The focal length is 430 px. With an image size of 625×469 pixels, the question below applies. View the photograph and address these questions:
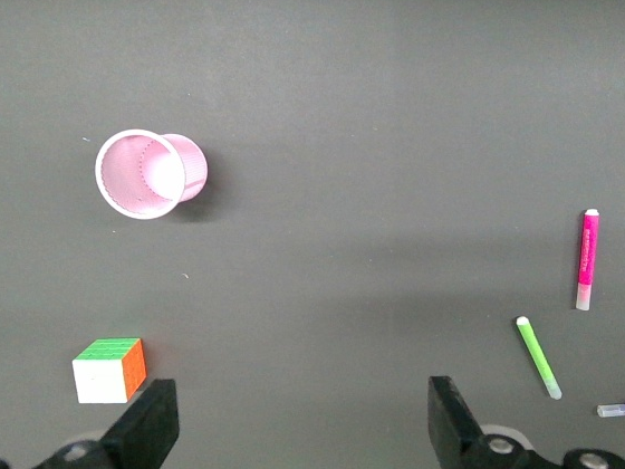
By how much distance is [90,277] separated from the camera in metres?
0.572

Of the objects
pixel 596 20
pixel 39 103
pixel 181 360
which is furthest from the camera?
pixel 181 360

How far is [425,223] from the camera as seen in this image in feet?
1.760

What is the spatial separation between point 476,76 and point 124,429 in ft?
1.663

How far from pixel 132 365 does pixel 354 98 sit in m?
0.436

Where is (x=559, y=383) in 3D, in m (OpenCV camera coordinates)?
(0.342, 0.206, 0.576)

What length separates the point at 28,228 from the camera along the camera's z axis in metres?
0.561

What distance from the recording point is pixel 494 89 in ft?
1.633

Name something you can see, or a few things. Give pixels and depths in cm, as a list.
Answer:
- colour cube (109, 371): 53.8 cm
- pink cup (151, 172): 51.6 cm

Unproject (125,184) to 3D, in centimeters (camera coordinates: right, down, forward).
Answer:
(-20.4, -5.4, 48.1)

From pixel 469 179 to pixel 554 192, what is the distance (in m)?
0.108

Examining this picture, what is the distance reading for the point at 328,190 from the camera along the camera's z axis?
53.3 centimetres

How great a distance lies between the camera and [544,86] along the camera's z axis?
1.621ft

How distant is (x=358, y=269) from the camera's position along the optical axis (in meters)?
0.553

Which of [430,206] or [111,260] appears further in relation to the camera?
[111,260]

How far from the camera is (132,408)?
127 millimetres

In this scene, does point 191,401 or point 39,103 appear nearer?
point 39,103

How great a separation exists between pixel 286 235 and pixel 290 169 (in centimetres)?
8.2
